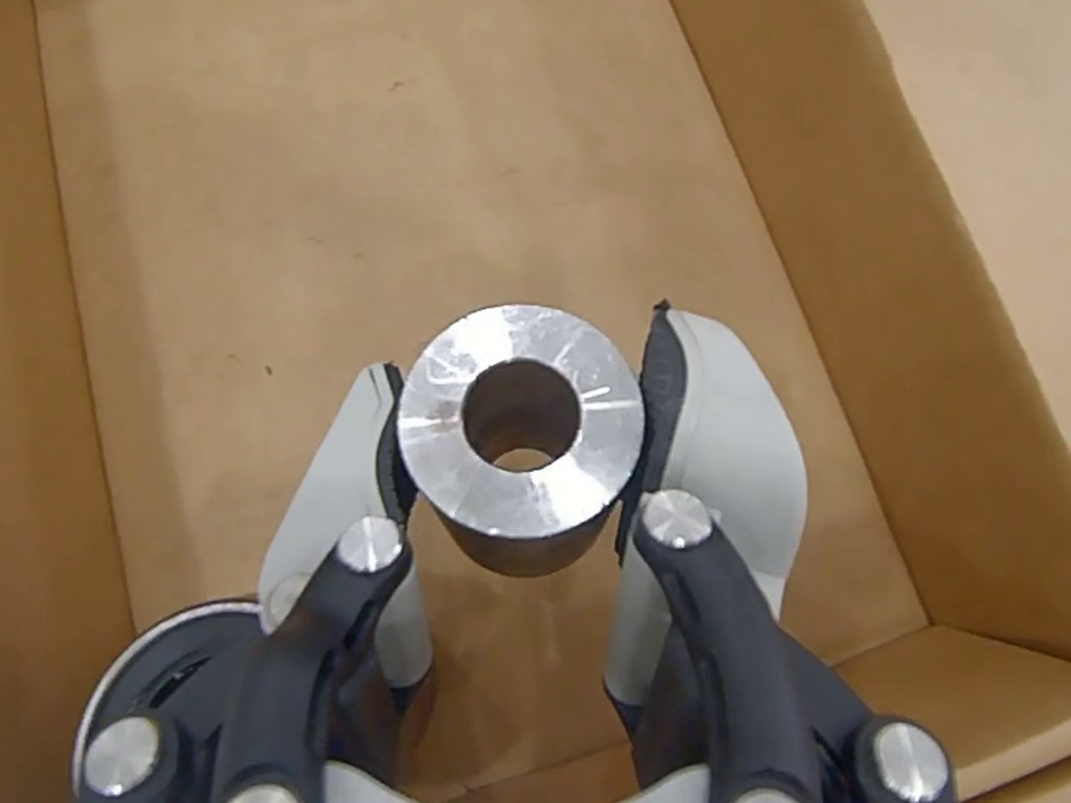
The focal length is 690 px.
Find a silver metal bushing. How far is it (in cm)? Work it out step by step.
Pixel: (542, 514)
Endpoints: (450, 327), (599, 529)
Apparent size = √((599 − 450)² + (529 − 327)²) = 251 px
Actual size ≈ 3.9 cm
Distance = focal length × actual size / apparent size = 690 × 3.9 / 251 = 10.7 cm
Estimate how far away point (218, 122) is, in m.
0.207
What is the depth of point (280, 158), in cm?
20.5
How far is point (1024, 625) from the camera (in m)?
0.141
